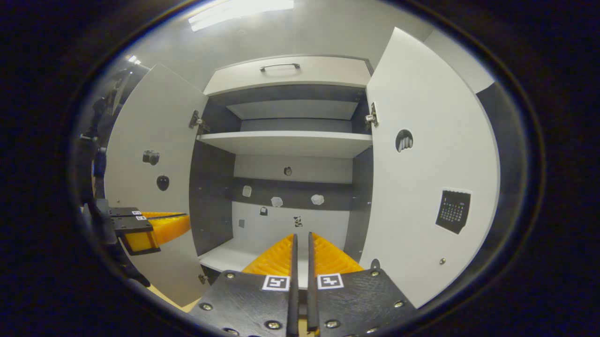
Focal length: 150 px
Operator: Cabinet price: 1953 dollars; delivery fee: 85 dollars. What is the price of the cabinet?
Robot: 1953 dollars
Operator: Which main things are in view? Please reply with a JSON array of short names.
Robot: ["cabinet", "cabinet doors", "drawer", "drawer handle", "shelf", "door hinges", "stickers", "gripper with orange parts", "black and white markers", "ceiling light"]
Operator: please estimate depth for the cabinet seen at (290, 187)
Report lengths in inches.
Robot: Roughly 22.9 inches from the viewpoint.
Operator: What distance is pixel (333, 266) from the camera at, in inches?
Robot: I'd estimate 3.3 inches.
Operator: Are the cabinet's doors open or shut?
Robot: The cabinet's doors are open.
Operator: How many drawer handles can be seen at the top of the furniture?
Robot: There is one drawer handle at the top.
Operator: Compute the depth of pixel (198, 266) in camera coordinates. Report lengths in inches.
Robot: 12.3 inches, roughly.
Operator: What's the z-distance of pixel (189, 248) from the camera, in inches?
Robot: Approximately 12.0 inches.
